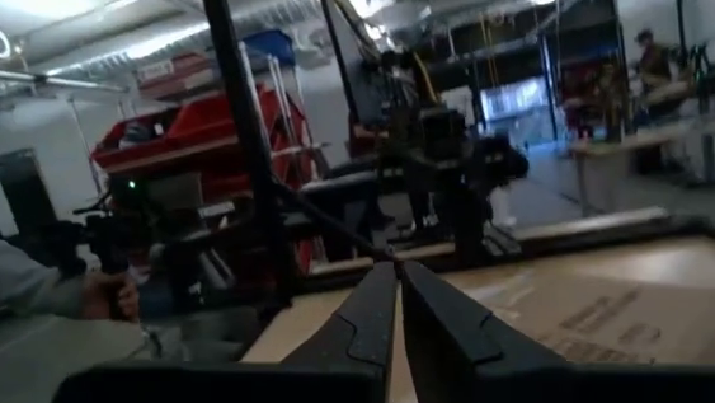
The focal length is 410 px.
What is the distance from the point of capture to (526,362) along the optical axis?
2.31 inches

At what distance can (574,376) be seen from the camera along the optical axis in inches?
1.45

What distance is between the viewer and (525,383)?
0.151 ft

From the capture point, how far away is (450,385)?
6.9 centimetres
